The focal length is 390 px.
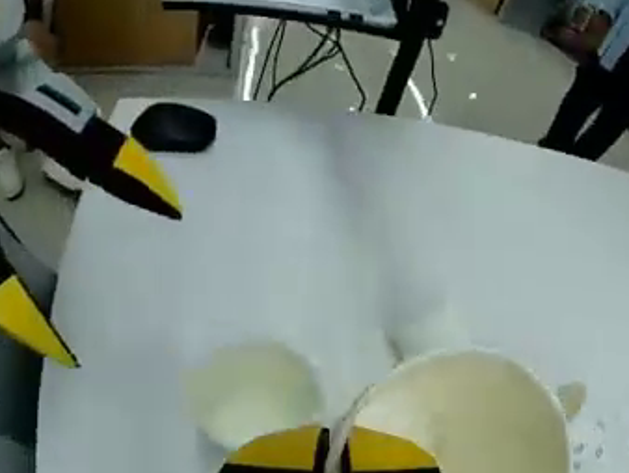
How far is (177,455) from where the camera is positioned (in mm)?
239

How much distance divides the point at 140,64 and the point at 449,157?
1723mm

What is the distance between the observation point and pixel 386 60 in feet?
7.070

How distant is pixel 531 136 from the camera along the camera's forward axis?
6.685 ft

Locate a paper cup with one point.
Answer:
(460, 432)

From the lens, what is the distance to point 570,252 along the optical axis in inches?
18.14

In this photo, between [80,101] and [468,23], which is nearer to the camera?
[80,101]

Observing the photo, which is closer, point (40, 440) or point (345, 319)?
point (40, 440)

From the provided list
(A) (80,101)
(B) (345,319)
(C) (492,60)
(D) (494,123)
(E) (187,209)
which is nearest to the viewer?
(A) (80,101)

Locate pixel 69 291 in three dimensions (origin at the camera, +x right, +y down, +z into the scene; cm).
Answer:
(-21.3, 4.8, 29.0)

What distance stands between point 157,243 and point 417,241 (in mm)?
263

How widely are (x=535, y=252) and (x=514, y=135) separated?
73.88 inches

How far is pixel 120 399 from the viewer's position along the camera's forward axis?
0.824 ft

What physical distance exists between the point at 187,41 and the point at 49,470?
184.0 cm

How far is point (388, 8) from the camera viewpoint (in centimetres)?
39.3

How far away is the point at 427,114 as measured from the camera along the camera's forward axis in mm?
1882

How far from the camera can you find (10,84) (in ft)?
0.476

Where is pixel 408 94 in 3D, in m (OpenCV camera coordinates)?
(0.504, -0.771, 1.974)
